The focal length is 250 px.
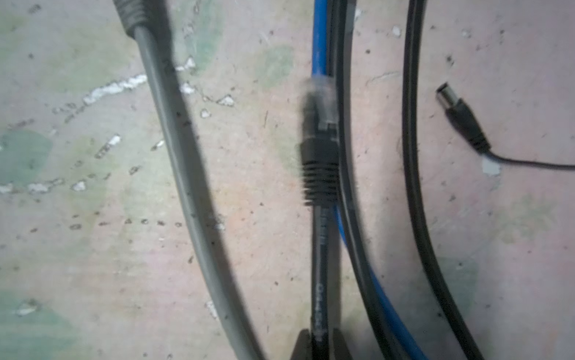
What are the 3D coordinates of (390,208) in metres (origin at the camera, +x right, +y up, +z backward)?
(0.047, -0.012, -0.106)

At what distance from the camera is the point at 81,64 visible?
0.108 metres

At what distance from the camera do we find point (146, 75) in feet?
0.331

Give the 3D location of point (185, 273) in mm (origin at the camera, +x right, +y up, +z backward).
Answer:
(-39, -35, -100)

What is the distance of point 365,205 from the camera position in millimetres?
105

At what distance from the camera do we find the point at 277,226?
0.103m

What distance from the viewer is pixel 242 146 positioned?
106mm

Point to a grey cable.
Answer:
[172, 122]

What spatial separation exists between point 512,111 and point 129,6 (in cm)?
16.8

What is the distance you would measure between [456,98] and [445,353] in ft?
0.358

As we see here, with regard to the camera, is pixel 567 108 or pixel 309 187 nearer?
pixel 309 187

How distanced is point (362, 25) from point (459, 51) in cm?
4.9

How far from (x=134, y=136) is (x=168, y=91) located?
0.021m

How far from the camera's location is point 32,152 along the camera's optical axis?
0.103m

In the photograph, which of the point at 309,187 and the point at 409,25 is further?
the point at 409,25

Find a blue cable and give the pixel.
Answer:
[321,26]

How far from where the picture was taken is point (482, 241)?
0.106 metres

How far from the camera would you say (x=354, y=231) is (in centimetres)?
9.9
